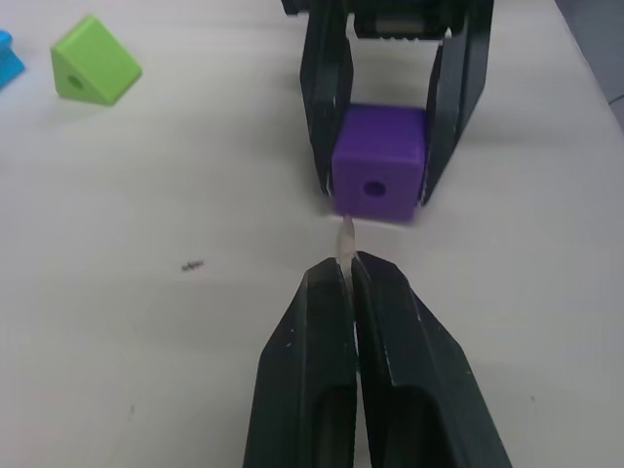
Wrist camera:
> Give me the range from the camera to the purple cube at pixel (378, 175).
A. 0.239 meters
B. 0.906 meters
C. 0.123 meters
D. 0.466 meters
C. 0.123 meters
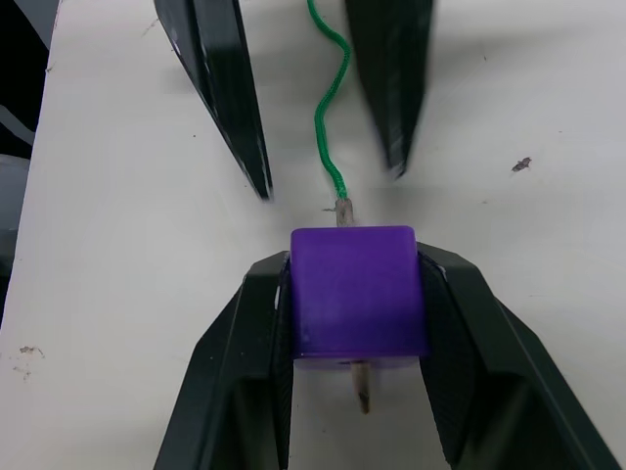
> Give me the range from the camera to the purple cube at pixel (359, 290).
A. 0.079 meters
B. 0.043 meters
A. 0.079 meters
